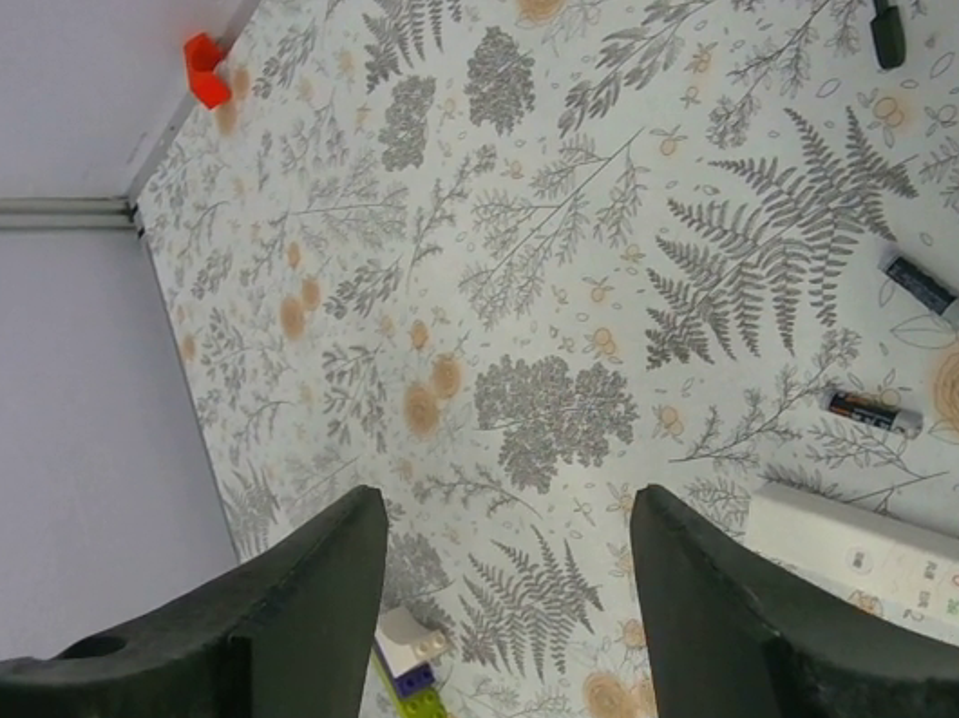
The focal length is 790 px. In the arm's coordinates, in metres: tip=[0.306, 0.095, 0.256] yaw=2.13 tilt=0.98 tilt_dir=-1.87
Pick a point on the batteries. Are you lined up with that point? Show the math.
Batteries: at (873, 413)
Where the gripper would land, going straight down: (940, 363)
Offset right in the image ≈ -0.022 m
Offset up in the image ≈ -0.023 m
Image right, in the arm's axes = (cos(yaw), sin(yaw)) = (cos(2.13), sin(2.13)) = (-0.531, 0.848)
Image up, in the arm's axes = (-sin(yaw), cos(yaw)) = (-0.848, -0.531)
Move = offset right · image right + offset up · image up = -0.022 · (-0.531, 0.848) + (-0.023) · (-0.848, -0.531) = (0.031, -0.006) m
Target = tip + move = (0.306, 0.095) + (0.031, -0.006) = (0.337, 0.089) m
Length of the move = √(0.031² + (-0.006)²) = 0.032 m
Lined up (within 0.02 m)? 0.032 ≥ 0.02, so no
